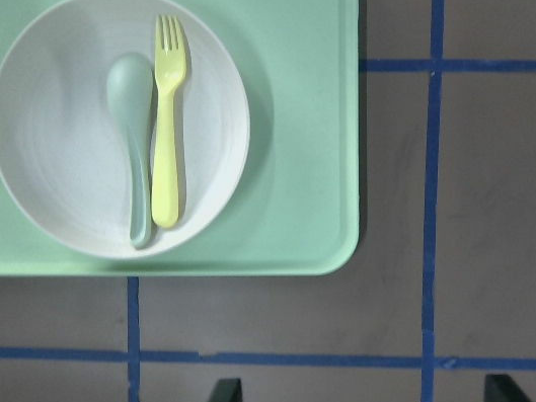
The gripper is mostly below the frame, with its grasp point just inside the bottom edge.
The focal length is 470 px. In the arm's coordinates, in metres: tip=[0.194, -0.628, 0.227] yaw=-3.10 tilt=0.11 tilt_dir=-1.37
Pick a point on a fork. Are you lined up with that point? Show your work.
Fork: pixel (169, 37)
Spot straight below the gripper: (348, 294)
Offset right in the image ≈ -0.134 m
Offset up in the image ≈ 0.204 m
Image right, in the arm's axes = (cos(yaw), sin(yaw)) = (cos(-3.10), sin(-3.10)) = (-0.999, -0.042)
Image up, in the arm's axes = (-sin(yaw), cos(yaw)) = (0.042, -0.999)
Move = offset right × image right + offset up × image up = -0.134 × (-0.999, -0.042) + 0.204 × (0.042, -0.999) = (0.142, -0.198) m
Goal = tip + move = (0.194, -0.628) + (0.142, -0.198) = (0.336, -0.826) m
Distance to move = √(0.142² + (-0.198)²) = 0.244 m
Lined up (within 0.02 m)? 0.244 ≥ 0.02, so no
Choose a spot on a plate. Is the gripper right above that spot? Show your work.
Plate: pixel (64, 156)
Spot straight below the gripper: (348, 294)
Offset right in the image ≈ -0.227 m
Offset up in the image ≈ 0.119 m
Image right, in the arm's axes = (cos(yaw), sin(yaw)) = (cos(-3.10), sin(-3.10)) = (-0.999, -0.042)
Image up, in the arm's axes = (-sin(yaw), cos(yaw)) = (0.042, -0.999)
Move = offset right × image right + offset up × image up = -0.227 × (-0.999, -0.042) + 0.119 × (0.042, -0.999) = (0.232, -0.109) m
Goal = tip + move = (0.194, -0.628) + (0.232, -0.109) = (0.426, -0.737) m
Distance to move = √(0.232² + (-0.109)²) = 0.256 m
Lined up (within 0.02 m)? 0.256 ≥ 0.02, so no
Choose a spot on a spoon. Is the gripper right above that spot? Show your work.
Spoon: pixel (129, 85)
Spot straight below the gripper: (348, 294)
Offset right in the image ≈ -0.164 m
Offset up in the image ≈ 0.168 m
Image right, in the arm's axes = (cos(yaw), sin(yaw)) = (cos(-3.10), sin(-3.10)) = (-0.999, -0.042)
Image up, in the arm's axes = (-sin(yaw), cos(yaw)) = (0.042, -0.999)
Move = offset right × image right + offset up × image up = -0.164 × (-0.999, -0.042) + 0.168 × (0.042, -0.999) = (0.171, -0.161) m
Goal = tip + move = (0.194, -0.628) + (0.171, -0.161) = (0.365, -0.789) m
Distance to move = √(0.171² + (-0.161)²) = 0.235 m
Lined up (within 0.02 m)? 0.235 ≥ 0.02, so no
